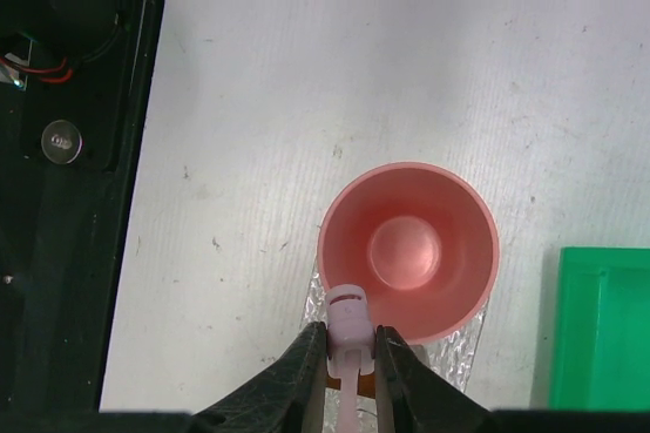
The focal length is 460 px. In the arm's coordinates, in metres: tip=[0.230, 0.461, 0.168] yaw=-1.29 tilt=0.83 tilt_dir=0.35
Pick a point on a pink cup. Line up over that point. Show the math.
Pink cup: pixel (410, 234)
Where the gripper would land: (349, 338)
Offset right in the image ≈ 0.025 m
Offset up in the image ≈ 0.043 m
Image right, in the arm's axes = (cos(yaw), sin(yaw)) = (cos(-1.29), sin(-1.29)) = (0.277, -0.961)
Image up, in the arm's axes = (-sin(yaw), cos(yaw)) = (0.961, 0.277)
Move = offset right × image right + offset up × image up = 0.025 × (0.277, -0.961) + 0.043 × (0.961, 0.277) = (0.048, -0.012) m
New position = tip + move = (0.230, 0.461) + (0.048, -0.012) = (0.278, 0.449) m
Length of the move = √(0.048² + (-0.012)²) = 0.049 m
Lined up before moving (within 0.02 m)? 0.049 ≥ 0.02, so no
